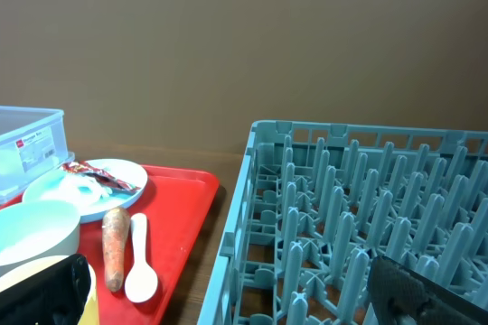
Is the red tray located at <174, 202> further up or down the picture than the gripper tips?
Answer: up
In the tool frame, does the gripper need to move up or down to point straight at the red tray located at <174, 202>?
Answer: down
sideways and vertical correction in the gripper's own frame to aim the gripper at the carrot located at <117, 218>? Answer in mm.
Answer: 145 mm to the left / 150 mm down
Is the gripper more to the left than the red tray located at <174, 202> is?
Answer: no
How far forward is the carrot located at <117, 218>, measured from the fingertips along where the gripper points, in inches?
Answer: 9.4 in
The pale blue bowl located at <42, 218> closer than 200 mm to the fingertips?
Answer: no
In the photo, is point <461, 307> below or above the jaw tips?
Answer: below
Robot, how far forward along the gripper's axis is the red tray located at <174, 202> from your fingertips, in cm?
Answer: 32.4 cm
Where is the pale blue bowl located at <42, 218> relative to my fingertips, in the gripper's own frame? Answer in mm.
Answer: 243 mm to the left / 151 mm down / 239 mm forward
